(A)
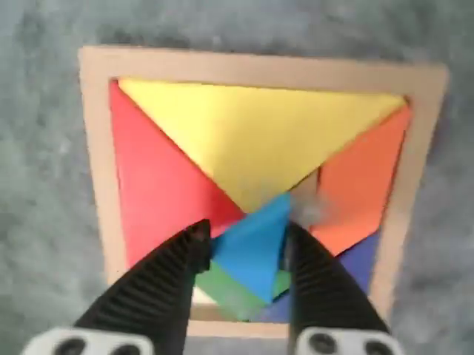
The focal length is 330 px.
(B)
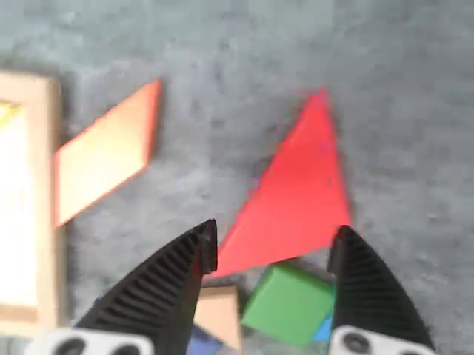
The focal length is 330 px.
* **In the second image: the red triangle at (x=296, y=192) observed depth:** 14 centimeters
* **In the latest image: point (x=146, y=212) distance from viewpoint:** 15 centimeters
